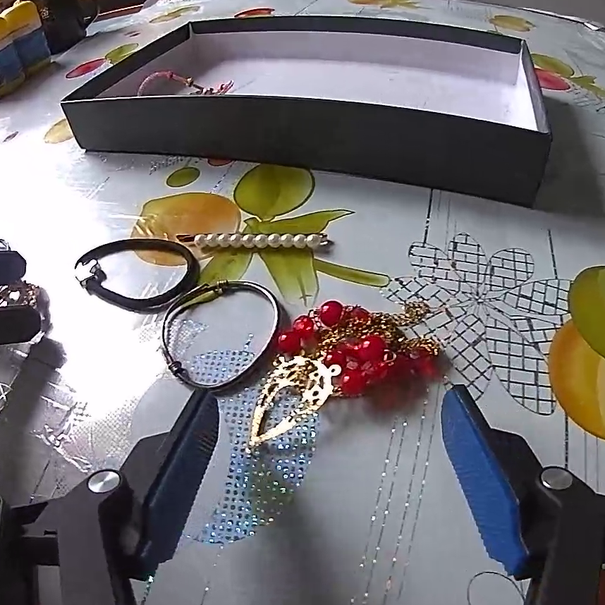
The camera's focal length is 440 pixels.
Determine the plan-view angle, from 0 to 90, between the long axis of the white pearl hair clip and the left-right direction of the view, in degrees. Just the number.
7

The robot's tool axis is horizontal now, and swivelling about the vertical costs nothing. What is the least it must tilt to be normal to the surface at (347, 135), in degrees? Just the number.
3

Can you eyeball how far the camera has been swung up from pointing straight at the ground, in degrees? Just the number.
39

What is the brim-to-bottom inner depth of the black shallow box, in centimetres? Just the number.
3.8

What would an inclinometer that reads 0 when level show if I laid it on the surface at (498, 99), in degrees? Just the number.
1

